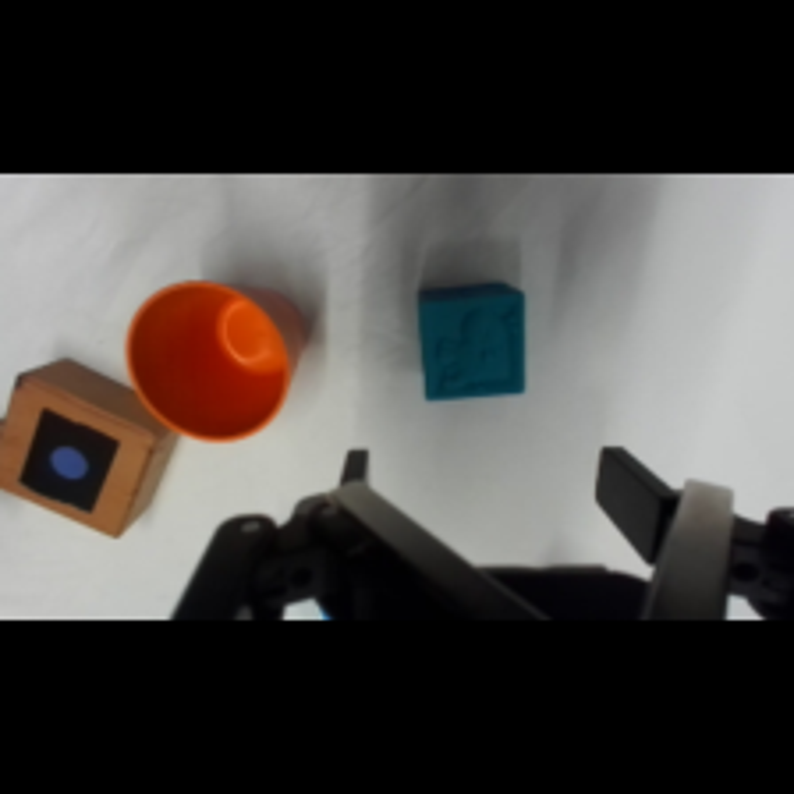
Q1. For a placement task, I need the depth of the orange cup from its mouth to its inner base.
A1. 7.6 centimetres.

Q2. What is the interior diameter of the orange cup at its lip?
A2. 7.4 centimetres.

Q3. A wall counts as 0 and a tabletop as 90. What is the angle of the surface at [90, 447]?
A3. 89 degrees.

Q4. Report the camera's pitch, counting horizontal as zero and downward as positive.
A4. 73 degrees.

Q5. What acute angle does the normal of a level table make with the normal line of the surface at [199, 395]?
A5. 80 degrees.

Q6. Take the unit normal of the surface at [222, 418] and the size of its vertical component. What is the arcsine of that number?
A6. 10 degrees.

